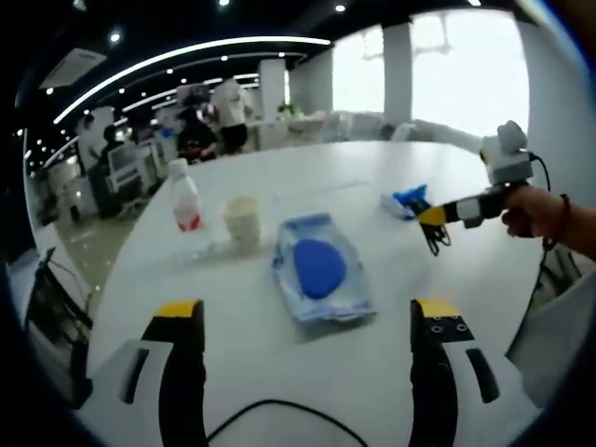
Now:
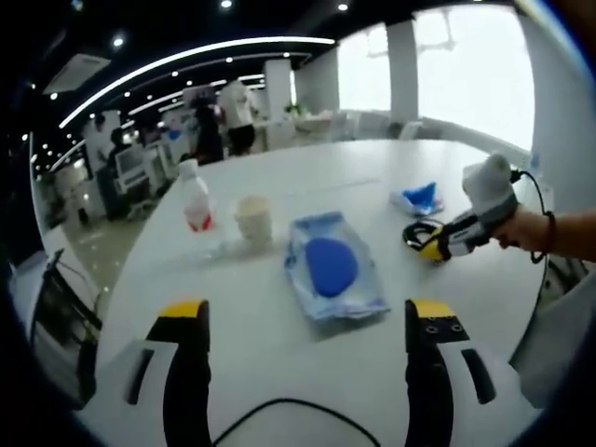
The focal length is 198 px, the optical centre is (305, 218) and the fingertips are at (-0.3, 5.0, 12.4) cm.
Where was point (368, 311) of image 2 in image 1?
[354, 314]
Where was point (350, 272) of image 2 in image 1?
[338, 274]
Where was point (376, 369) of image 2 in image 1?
[364, 371]
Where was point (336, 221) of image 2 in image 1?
[325, 222]
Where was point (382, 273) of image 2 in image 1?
[370, 275]
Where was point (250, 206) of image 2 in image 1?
[239, 206]
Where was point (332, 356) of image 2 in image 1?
[319, 358]
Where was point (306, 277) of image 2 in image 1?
[294, 278]
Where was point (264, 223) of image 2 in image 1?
[252, 224]
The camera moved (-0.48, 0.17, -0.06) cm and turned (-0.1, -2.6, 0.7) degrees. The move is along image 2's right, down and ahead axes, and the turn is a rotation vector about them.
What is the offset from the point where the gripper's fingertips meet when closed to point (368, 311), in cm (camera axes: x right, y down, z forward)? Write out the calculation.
In image 1: (354, 314)
Lens distortion: too large to triangulate
Estimated depth ≈ 20.9 cm
Right of the camera ≈ 7.4 cm
Down from the camera ≈ 11.2 cm
Offset = (right, down, depth) − fingertips = (7.4, 11.2, 20.9) − (-0.3, 5.0, 12.4) = (7.7, 6.2, 8.5) cm
Between the fingers? no
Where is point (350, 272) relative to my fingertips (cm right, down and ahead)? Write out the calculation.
In image 1: (338, 274)
Lens distortion: small
With the camera's turn undone = (338, 274) rotated by (0.1, 2.6, -0.7) degrees = (348, 274)
Parallax in x = 348 − 350 = -2 px, too small to triangulate
Estimated depth ≈ 27.5 cm
Right of the camera ≈ 6.5 cm
Down from the camera ≈ 7.9 cm
Offset = (right, down, depth) − fingertips = (6.5, 7.9, 27.5) − (-0.3, 5.0, 12.4) = (6.8, 2.9, 15.1) cm
Between the fingers? no
